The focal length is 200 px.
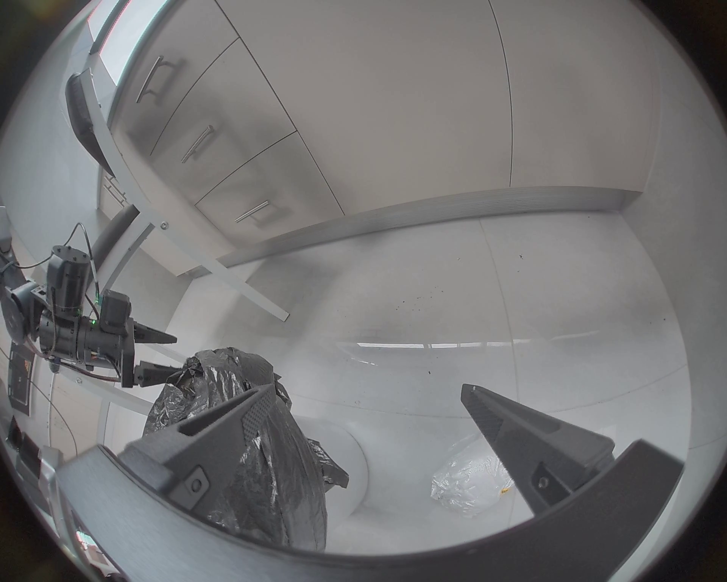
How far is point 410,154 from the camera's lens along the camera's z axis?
0.332m

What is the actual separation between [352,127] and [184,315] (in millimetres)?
1183

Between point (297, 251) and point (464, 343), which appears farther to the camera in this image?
point (297, 251)

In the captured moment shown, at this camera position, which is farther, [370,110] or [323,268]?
[323,268]

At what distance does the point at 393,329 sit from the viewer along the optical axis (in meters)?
0.381

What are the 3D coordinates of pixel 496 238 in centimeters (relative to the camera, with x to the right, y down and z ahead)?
(31.5, -12.3, 40.1)

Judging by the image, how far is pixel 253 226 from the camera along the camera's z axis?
1.754ft

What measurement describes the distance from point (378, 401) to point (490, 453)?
199 millimetres

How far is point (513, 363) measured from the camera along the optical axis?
0.260m

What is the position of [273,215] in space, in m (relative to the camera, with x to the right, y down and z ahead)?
(-0.248, -0.209, 0.491)

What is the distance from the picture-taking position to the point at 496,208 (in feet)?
1.392

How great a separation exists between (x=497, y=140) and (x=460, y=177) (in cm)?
10.7

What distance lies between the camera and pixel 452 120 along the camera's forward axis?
25.8 cm

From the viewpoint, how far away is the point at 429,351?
33.0cm

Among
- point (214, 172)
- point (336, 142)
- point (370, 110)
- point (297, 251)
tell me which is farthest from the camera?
point (297, 251)

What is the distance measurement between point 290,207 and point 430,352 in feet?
1.536

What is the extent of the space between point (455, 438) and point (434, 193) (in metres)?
0.463

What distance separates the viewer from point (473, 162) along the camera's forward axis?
314mm

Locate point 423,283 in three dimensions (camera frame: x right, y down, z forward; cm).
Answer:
(12.8, -1.7, 41.3)

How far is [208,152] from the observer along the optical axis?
336 mm

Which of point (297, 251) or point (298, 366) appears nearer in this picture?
point (298, 366)

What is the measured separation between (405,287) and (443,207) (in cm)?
23.9

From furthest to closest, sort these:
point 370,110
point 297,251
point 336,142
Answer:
point 297,251 > point 336,142 > point 370,110
